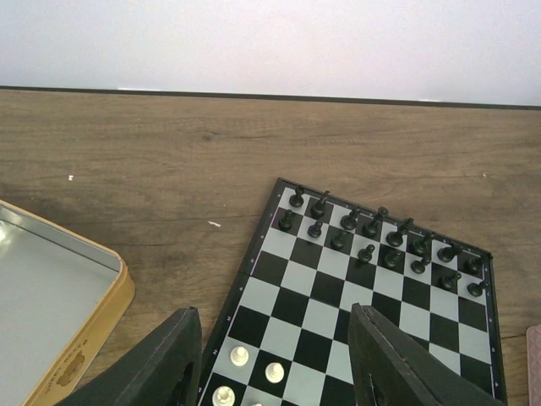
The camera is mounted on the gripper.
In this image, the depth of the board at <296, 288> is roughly 338 millimeters.
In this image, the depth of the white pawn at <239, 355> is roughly 288 millimeters.
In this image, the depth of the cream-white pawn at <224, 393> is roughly 268 millimeters.
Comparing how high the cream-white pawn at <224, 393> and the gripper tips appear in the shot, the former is lower.
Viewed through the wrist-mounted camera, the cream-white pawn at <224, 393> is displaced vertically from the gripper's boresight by 180 millimeters down.
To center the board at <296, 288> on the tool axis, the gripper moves 22 millimeters right and 147 millimeters down.
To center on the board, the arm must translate right.
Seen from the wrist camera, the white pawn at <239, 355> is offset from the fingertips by 31 millimeters left.
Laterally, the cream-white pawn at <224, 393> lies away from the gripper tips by 41 millimeters left.
